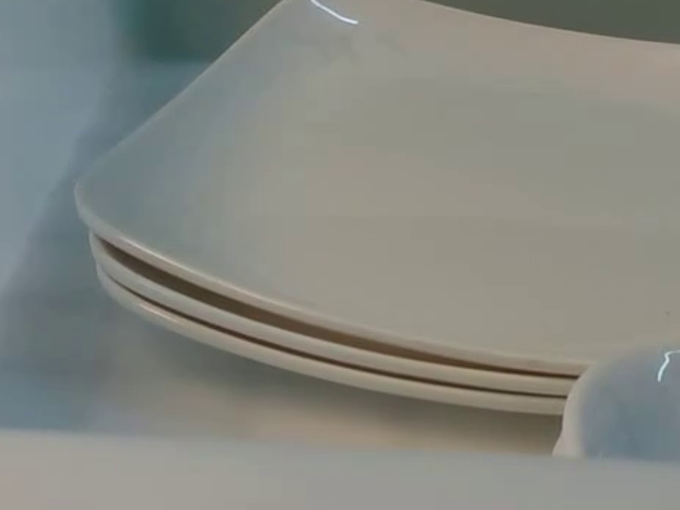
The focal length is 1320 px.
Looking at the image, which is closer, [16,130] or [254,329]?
[254,329]

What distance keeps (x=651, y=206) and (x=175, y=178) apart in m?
0.17

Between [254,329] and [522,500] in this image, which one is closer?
[522,500]

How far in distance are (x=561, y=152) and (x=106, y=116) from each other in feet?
0.61

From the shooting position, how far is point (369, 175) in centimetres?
48.6

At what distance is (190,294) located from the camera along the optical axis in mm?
376

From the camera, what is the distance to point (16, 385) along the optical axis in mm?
387

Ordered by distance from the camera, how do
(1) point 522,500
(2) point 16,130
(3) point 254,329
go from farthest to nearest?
(2) point 16,130, (3) point 254,329, (1) point 522,500

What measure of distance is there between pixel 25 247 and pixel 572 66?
23.4 centimetres

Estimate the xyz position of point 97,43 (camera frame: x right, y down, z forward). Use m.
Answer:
(-0.097, -0.085, 0.551)

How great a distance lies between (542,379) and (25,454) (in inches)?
8.67

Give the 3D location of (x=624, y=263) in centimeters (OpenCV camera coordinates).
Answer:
(9.5, 0.3, 43.7)

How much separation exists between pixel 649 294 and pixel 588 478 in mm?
285

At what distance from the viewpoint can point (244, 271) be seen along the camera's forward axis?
428 mm

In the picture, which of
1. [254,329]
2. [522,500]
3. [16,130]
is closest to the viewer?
[522,500]

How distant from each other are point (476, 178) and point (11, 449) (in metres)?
0.35

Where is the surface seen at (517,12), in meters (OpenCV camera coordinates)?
(0.079, -0.107, 0.592)

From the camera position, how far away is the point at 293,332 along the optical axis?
0.37 m

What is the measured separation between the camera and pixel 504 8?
0.59 m

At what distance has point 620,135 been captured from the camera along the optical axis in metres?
0.51

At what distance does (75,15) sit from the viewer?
0.53 meters

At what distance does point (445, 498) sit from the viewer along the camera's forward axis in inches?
5.64
